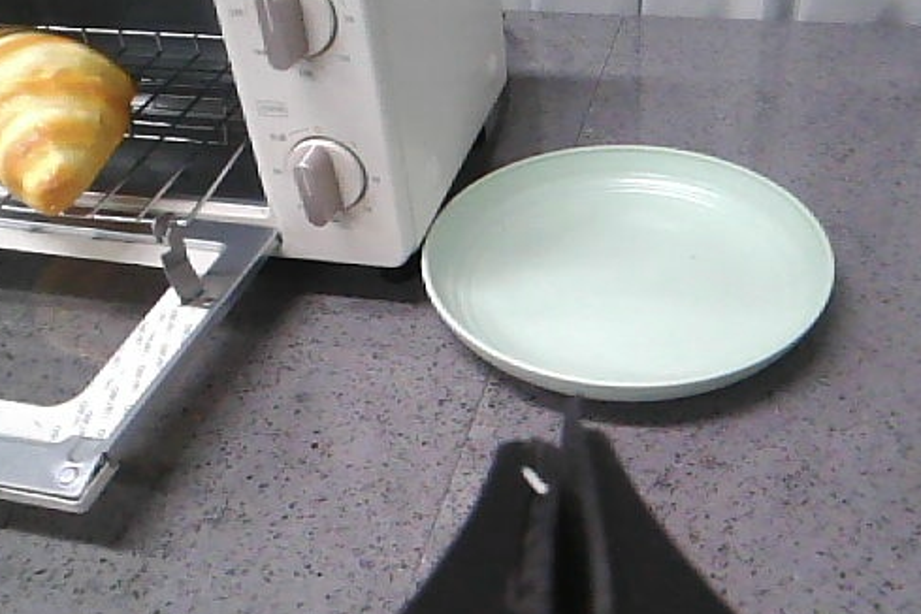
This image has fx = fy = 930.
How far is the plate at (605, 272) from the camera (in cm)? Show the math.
Real size ≈ 18.9 cm
Edges: (424, 273), (833, 273)
Apparent size = 833 − 424 = 409 px
Distance from the camera = focal length × real size ÷ apparent size = 930 × 18.9 ÷ 409 = 43.0 cm
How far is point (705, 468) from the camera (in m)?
0.37
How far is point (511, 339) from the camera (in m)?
0.43
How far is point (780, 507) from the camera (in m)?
0.35
